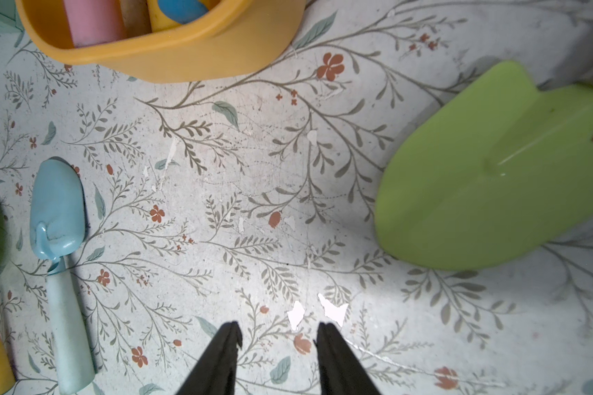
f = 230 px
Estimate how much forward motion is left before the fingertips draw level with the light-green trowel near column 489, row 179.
4.6 centimetres.
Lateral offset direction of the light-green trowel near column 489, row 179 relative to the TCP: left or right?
Right.
